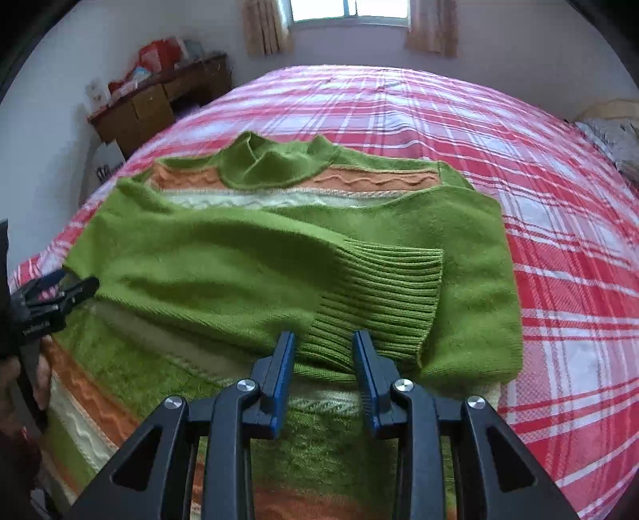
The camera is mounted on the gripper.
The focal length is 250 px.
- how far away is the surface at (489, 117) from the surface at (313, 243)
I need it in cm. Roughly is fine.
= 54
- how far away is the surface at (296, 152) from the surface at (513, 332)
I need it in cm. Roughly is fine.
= 25
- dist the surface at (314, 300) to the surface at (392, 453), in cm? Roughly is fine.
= 9
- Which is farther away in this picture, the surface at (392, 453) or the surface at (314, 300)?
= surface at (314, 300)
